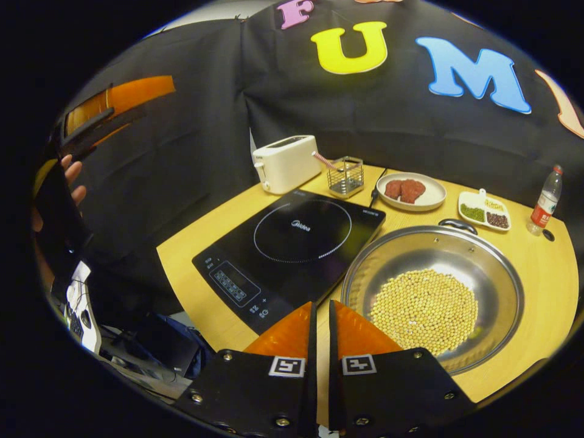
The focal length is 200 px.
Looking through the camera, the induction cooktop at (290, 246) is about 36.1cm away.
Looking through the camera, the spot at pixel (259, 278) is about 30.9cm away.
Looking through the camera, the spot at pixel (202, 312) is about 31.5cm away.
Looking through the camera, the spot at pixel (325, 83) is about 59.6cm away.
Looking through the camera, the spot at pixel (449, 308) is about 20.3cm away.
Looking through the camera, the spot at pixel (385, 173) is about 64.0cm away.
